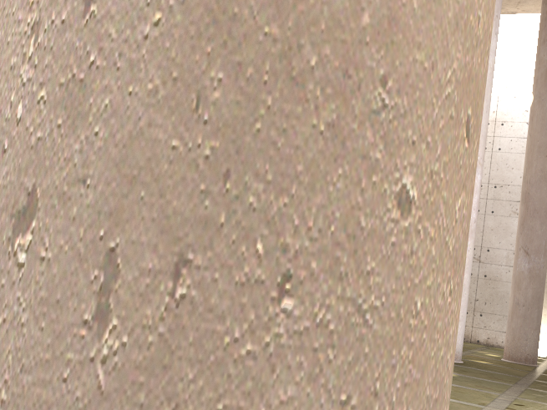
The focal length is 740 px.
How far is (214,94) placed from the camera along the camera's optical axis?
2.62ft

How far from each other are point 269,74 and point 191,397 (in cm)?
35

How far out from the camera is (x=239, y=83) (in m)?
0.80

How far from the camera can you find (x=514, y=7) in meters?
23.4

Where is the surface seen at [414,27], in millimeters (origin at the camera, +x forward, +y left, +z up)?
(888, -167, 211)

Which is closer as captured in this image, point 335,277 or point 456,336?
point 335,277

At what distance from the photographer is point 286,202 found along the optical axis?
0.81m

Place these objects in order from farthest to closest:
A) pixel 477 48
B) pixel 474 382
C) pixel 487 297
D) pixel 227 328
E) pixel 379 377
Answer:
pixel 487 297
pixel 474 382
pixel 477 48
pixel 379 377
pixel 227 328

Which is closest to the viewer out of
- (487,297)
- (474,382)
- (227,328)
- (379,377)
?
(227,328)

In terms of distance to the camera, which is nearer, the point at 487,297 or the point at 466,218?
the point at 466,218

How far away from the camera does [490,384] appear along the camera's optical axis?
13238 mm

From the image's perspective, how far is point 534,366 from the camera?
19.0 m

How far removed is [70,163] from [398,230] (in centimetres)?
38

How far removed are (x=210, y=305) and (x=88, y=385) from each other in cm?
15

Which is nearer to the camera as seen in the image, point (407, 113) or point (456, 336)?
point (407, 113)

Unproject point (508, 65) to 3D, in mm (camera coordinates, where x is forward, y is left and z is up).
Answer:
(25359, -7840, 4682)

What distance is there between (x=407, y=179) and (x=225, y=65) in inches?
10.0

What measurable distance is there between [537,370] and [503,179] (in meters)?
8.61

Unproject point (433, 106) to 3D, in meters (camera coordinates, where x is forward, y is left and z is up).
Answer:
(0.91, -0.19, 0.12)

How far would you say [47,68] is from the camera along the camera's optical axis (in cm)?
84

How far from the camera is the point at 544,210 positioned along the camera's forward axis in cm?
1932

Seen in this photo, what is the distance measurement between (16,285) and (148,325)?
0.54ft

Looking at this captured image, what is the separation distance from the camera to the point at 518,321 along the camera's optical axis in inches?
754
